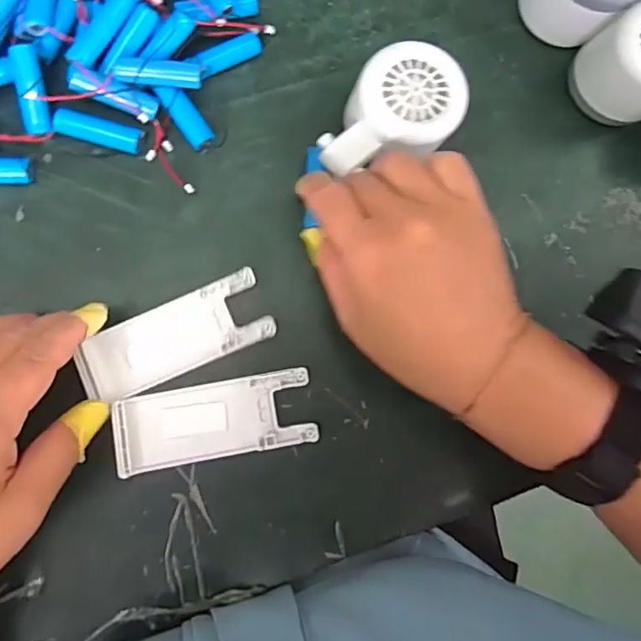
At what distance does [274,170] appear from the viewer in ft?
1.044

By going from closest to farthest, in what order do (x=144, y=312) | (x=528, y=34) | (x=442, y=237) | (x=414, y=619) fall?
(x=442, y=237) → (x=414, y=619) → (x=144, y=312) → (x=528, y=34)

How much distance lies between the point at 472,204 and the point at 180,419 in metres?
0.191

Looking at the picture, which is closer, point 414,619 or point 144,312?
point 414,619

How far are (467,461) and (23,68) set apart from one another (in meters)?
0.342

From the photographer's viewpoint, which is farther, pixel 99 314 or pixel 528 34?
pixel 528 34

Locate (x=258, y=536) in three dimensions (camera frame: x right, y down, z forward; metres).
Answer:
(-0.035, 0.113, 0.308)

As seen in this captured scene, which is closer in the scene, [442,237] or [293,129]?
[442,237]

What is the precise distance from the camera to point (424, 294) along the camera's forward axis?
242 mm

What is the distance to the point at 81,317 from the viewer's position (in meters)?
0.268

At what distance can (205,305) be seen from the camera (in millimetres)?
306

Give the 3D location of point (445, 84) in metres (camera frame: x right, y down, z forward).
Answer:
(0.066, -0.127, 0.279)

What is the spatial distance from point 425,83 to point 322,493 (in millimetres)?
228

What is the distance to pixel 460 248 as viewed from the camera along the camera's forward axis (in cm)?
24.5

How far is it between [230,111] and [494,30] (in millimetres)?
180

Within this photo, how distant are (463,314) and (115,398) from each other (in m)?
0.186

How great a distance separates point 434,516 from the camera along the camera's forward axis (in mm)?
329

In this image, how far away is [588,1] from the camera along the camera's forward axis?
29.5 centimetres

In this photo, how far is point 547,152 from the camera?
34.3 cm

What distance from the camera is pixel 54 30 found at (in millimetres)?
280

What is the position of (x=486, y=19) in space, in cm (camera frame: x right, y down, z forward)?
(10.8, -19.6, 33.5)

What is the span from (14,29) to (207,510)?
0.984 ft

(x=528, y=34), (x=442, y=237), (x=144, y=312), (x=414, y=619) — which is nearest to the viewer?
(x=442, y=237)
